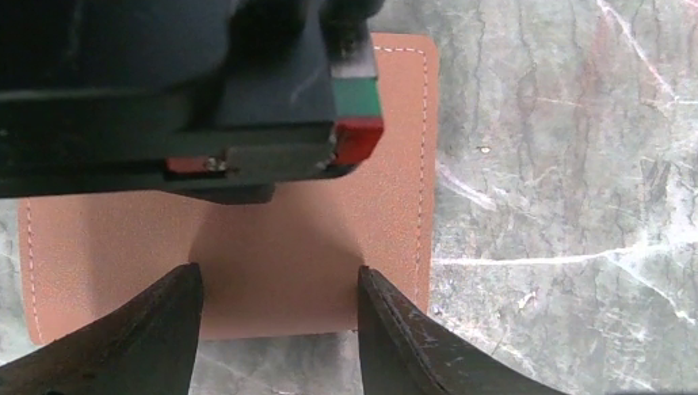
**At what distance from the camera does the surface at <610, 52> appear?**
17.3 centimeters

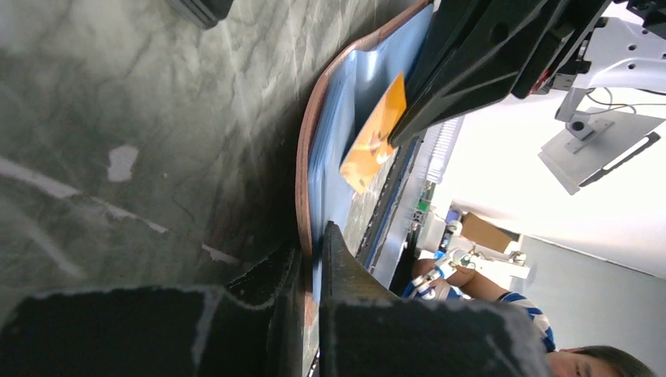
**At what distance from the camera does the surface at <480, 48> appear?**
16.2 centimeters

